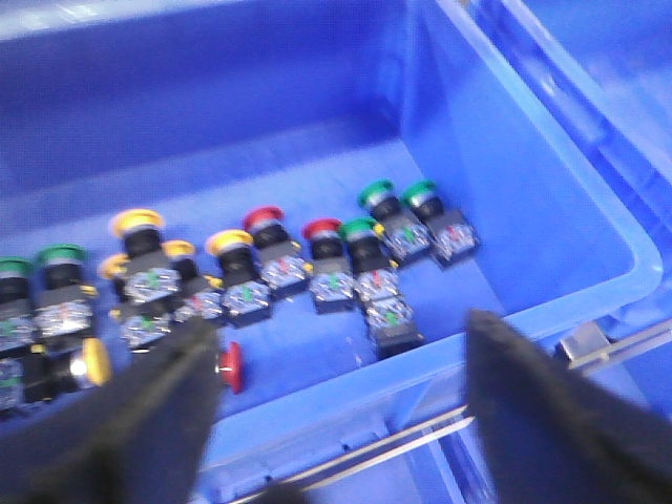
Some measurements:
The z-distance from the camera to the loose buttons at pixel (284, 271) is 0.42 m.
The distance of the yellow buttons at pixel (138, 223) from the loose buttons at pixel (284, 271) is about 0.12 m.
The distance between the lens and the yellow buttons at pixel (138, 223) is 0.40 m.
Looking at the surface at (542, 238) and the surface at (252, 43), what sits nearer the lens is the surface at (542, 238).
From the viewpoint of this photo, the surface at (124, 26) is 0.38 m away.
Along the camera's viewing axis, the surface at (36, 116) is 0.41 m out.
